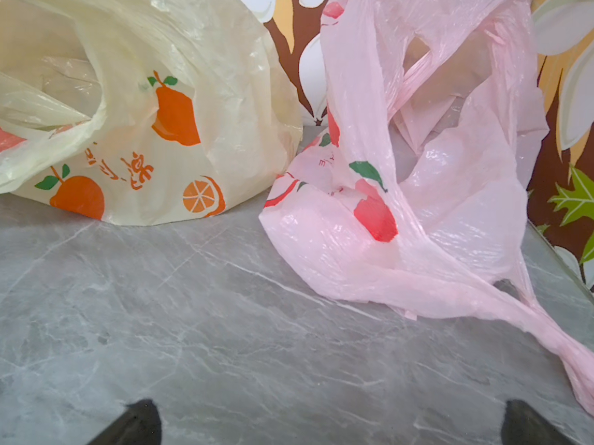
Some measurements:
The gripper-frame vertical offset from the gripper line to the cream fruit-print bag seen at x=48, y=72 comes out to 54 mm up.
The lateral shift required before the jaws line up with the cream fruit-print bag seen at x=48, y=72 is 298 mm to the left.
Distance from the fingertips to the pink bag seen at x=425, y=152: 264 mm.
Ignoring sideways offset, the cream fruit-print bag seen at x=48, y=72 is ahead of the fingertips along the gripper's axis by 329 mm.
